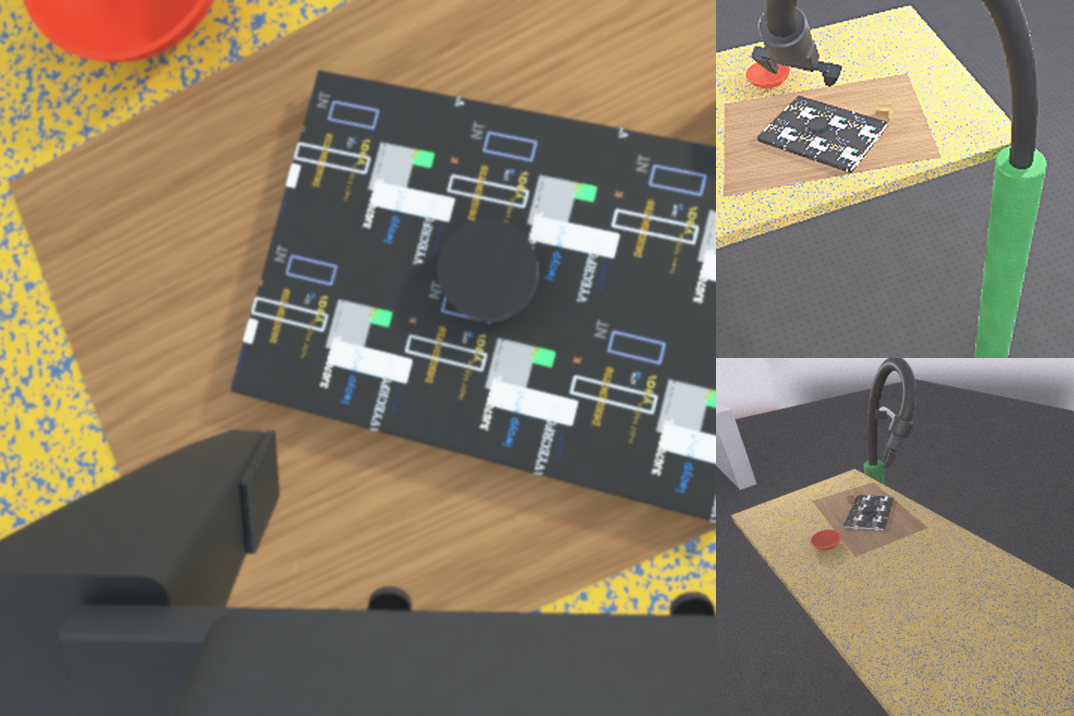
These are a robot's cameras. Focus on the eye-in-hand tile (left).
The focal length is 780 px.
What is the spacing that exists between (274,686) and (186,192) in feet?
1.073

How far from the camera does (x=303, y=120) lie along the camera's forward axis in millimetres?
362

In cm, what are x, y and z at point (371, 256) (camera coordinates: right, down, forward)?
(0.6, -4.3, 33.6)

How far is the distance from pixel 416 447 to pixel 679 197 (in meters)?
0.149

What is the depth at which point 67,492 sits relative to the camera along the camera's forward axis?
37.6cm

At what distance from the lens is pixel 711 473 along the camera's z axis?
29.0 centimetres

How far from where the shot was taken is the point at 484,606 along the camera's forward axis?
320 millimetres

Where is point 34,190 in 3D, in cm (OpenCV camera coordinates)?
(-15.2, -8.0, 39.6)

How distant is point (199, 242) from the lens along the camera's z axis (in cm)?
37.0

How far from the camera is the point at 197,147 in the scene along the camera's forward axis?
0.375 metres

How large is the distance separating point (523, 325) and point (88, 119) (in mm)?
231

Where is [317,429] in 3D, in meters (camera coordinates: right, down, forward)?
(-0.017, 0.031, 0.347)

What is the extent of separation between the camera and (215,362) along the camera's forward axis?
36.2 cm

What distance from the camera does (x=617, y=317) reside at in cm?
30.6

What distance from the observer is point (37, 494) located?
1.248 ft
